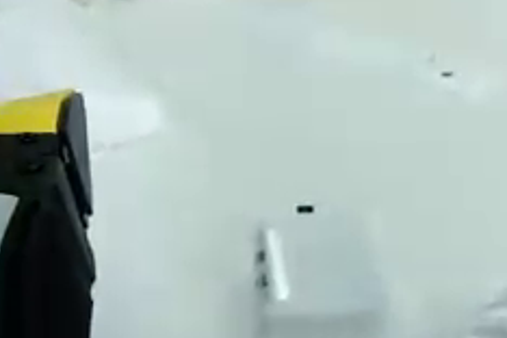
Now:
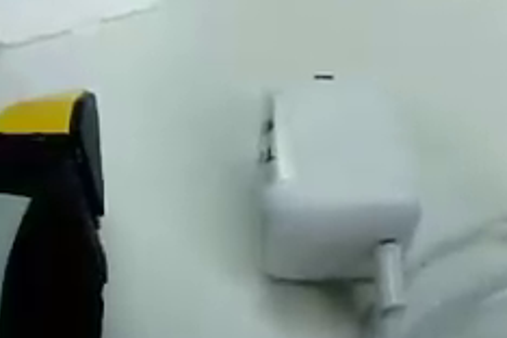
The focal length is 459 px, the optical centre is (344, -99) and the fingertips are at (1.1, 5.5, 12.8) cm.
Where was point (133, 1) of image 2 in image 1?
[136, 126]
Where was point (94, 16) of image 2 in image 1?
[99, 140]
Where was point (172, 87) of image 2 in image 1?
[175, 211]
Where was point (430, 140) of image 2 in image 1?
[416, 261]
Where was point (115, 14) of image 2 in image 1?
[119, 139]
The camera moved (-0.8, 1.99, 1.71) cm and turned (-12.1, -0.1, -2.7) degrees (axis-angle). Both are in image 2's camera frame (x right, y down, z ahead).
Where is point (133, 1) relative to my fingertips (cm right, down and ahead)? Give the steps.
Same point in image 1: (136, 126)
Lens distortion: too large to triangulate
Depth by eye ≈ 21.3 cm
Right of the camera ≈ -10.8 cm
Down from the camera ≈ 5.1 cm
From the fingertips = (right, down, depth) - fingertips = (-10.8, 5.1, 21.3) - (1.1, 5.5, 12.8) = (-11.9, -0.4, 8.5) cm
Between the fingers? no
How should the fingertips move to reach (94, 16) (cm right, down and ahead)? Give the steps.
Same point in image 1: (99, 140)
Lens distortion: too large to triangulate
Depth by eye ≈ 19.6 cm
Right of the camera ≈ -12.2 cm
Down from the camera ≈ 5.6 cm
From the fingertips = (right, down, depth) - fingertips = (-12.2, 5.6, 19.6) - (1.1, 5.5, 12.8) = (-13.3, 0.1, 6.8) cm
Between the fingers? no
